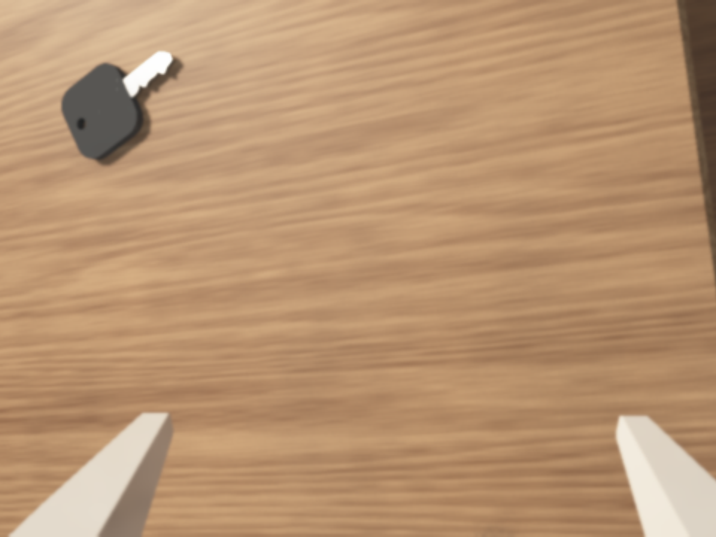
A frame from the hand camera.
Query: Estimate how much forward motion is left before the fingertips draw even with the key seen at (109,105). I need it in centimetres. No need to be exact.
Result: In the gripper's forward direction, the gap from the tips to the key seen at (109,105) measures 11 centimetres.
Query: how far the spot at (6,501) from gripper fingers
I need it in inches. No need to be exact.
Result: From the end effector fingertips to the spot at (6,501) it is 7 inches.
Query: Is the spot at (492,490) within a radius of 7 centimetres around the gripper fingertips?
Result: Yes.
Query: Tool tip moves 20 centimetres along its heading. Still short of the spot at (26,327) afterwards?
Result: No.
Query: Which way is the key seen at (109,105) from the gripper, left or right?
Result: The lateral correction needed for the key seen at (109,105) is to the left.
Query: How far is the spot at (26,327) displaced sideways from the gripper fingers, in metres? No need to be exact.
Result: The lateral shift required before the jaws line up with the spot at (26,327) is 0.13 metres to the left.
